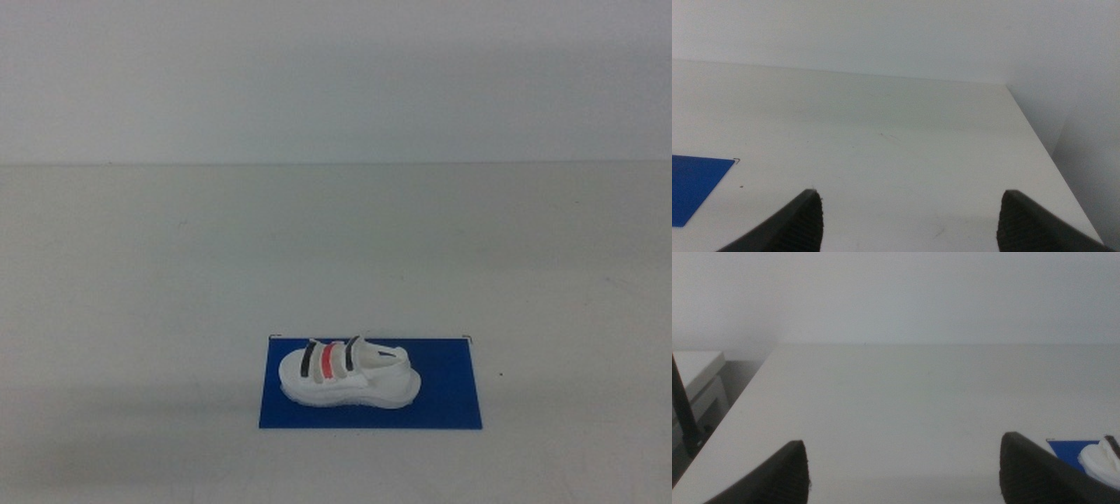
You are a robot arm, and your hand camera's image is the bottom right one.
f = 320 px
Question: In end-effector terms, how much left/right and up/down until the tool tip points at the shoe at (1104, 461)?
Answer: The move is 22.0 centimeters right and 13.3 centimeters down.

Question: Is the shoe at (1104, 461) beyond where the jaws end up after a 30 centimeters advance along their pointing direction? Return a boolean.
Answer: false

